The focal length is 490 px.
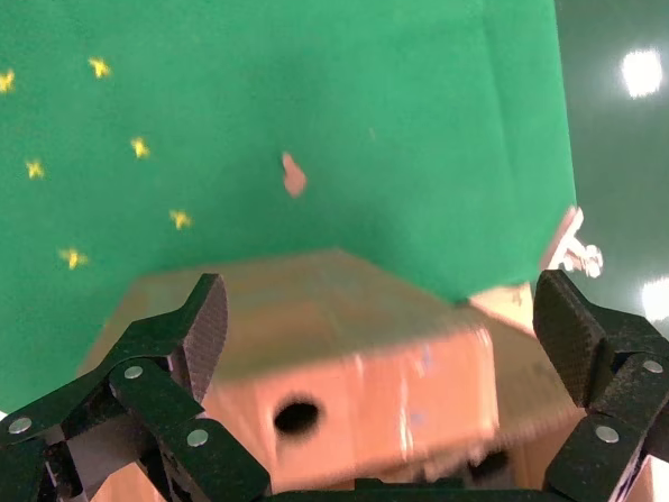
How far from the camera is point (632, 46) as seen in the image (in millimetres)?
458

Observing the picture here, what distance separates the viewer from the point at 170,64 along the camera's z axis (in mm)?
390

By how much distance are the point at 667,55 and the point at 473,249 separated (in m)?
0.271

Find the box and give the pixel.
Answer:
[355, 377]

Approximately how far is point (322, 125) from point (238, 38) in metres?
0.095

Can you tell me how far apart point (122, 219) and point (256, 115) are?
13.8 centimetres

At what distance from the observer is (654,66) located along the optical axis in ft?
1.527

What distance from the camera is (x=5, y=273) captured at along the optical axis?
39.1 centimetres

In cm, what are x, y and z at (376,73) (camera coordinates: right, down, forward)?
(3.6, -15.2, 41.9)

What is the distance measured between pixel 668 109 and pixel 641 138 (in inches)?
1.59

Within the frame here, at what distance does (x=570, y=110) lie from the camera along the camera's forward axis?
0.458 metres

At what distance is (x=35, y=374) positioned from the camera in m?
0.406

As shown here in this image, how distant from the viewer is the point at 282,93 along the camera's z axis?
0.408 metres

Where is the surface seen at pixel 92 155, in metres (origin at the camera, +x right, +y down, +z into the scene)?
(-0.190, -0.075, 0.390)

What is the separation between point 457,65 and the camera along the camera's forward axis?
431 mm
